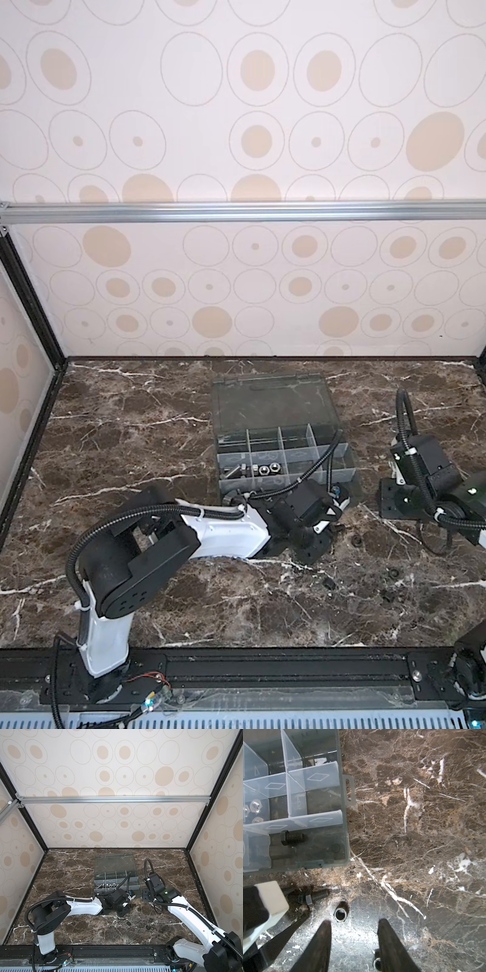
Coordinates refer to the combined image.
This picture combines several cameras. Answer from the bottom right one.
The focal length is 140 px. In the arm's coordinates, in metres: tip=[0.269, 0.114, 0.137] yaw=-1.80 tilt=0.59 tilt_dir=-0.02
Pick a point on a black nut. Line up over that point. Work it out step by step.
Black nut: at (340, 913)
Spot straight below the gripper: (366, 893)
Error right in the image ≈ -0.041 m
Error up in the image ≈ -0.031 m
Image right, in the arm's axes = (cos(yaw), sin(yaw)) = (cos(-1.80), sin(-1.80)) = (-0.227, -0.974)
Image up, in the arm's axes = (-sin(yaw), cos(yaw)) = (0.974, -0.227)
Move = error right × image right + error up × image up = -0.041 × (-0.227, -0.974) + (-0.031) × (0.974, -0.227) = (-0.021, 0.047) m
New position = tip + move = (0.269, 0.114) + (-0.021, 0.047) = (0.248, 0.161) m
Distance to move = √((-0.021)² + 0.047²) = 0.051 m
Lined up already (within 0.02 m)? 0.051 ≥ 0.02, so no
